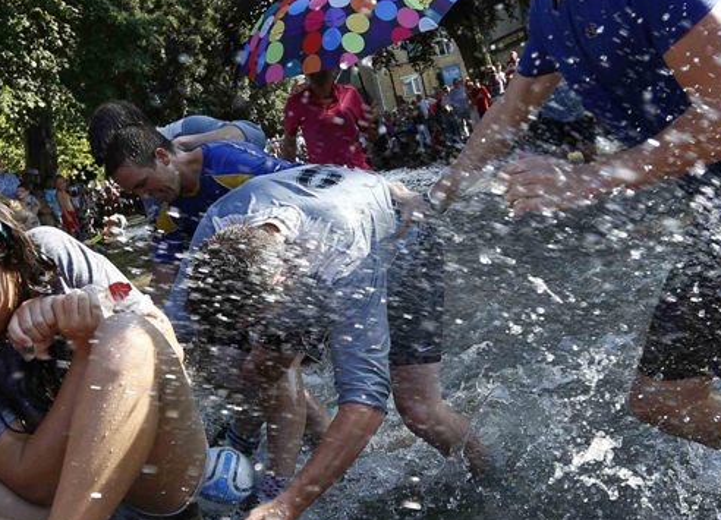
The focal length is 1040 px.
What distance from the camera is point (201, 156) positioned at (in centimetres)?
425

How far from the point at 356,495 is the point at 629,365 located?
129cm

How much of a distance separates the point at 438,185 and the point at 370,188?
13.3 inches

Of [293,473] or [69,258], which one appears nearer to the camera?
[69,258]

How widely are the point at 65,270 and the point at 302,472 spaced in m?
0.88

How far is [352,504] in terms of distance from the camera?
3.67m

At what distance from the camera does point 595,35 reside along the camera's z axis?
7.57 feet

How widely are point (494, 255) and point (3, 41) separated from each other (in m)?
16.0

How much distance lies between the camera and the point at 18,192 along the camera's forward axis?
19949 millimetres

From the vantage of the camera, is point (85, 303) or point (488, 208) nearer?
point (85, 303)

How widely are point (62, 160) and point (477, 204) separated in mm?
30091

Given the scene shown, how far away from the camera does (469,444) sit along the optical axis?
12.4 ft

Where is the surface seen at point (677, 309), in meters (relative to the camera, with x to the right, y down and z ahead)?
(0.75, 0.12, 2.41)

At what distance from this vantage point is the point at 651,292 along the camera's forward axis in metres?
5.26

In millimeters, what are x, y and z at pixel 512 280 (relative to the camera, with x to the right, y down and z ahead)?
(906, 122, 6143)

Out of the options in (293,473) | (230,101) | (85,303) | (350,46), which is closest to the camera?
(85,303)

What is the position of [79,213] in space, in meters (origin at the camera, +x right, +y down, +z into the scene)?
(-6.25, -1.06, 23.75)

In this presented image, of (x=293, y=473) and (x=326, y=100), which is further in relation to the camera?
(x=326, y=100)

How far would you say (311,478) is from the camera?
2.82m

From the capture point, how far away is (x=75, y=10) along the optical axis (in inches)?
809

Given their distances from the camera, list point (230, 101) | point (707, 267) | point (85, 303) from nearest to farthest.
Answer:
1. point (707, 267)
2. point (85, 303)
3. point (230, 101)

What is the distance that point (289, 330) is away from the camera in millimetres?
3419

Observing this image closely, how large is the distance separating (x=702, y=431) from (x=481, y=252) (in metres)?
3.42
